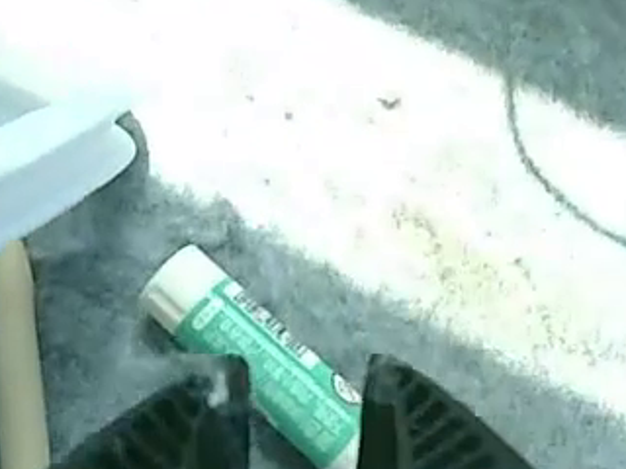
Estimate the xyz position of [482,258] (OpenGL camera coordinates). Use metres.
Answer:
(0.045, -0.007, -0.236)

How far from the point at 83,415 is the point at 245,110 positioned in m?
0.090

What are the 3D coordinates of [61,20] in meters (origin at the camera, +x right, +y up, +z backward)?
(-0.069, 0.059, -0.241)

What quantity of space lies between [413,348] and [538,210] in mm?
54

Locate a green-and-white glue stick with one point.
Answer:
(259,364)

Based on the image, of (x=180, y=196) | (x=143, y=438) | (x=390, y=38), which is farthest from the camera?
(x=390, y=38)

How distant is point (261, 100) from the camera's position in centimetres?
24.2

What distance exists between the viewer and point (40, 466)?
0.200 metres

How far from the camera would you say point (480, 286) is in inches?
9.19

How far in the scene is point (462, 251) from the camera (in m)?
0.236

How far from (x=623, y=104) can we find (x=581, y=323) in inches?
2.70

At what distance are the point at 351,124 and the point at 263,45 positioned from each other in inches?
1.33

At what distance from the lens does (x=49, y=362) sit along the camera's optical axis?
0.213 metres

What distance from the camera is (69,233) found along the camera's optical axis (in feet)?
0.733

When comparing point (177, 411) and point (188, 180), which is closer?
point (177, 411)

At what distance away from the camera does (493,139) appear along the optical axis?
0.813 ft

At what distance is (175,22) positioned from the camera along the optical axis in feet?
0.806

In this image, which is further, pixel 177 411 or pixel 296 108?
pixel 296 108
